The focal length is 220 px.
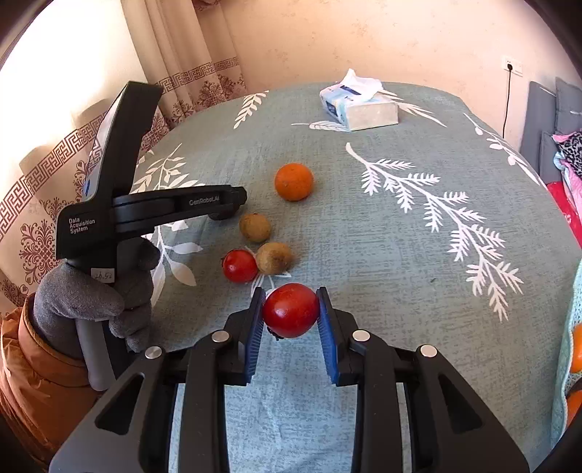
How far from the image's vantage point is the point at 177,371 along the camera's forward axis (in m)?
0.061

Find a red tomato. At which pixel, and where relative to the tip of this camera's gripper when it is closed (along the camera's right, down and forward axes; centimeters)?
[291, 310], offset (0.0, -0.3, -2.7)

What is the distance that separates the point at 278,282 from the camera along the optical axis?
0.173 m

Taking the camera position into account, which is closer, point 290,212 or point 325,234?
point 325,234

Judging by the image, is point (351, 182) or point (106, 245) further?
point (351, 182)

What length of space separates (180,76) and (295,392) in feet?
2.695

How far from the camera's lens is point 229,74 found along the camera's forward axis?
861mm

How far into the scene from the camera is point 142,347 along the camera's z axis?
0.126 meters

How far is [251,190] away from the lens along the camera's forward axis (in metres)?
0.259

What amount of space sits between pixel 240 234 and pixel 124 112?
15.2cm

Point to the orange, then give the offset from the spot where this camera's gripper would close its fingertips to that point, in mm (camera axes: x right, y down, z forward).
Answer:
[293,181], offset (4, -92, 83)

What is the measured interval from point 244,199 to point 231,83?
1.024m

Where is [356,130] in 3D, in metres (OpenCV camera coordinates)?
(0.105, -0.166, 0.303)

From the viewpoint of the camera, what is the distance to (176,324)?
0.162 meters

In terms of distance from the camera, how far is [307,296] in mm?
108

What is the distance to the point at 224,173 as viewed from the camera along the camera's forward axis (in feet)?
0.983

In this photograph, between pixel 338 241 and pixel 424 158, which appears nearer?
pixel 338 241

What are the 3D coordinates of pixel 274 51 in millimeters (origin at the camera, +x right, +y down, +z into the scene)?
(-69, -920, 815)

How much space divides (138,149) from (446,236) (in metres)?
0.242
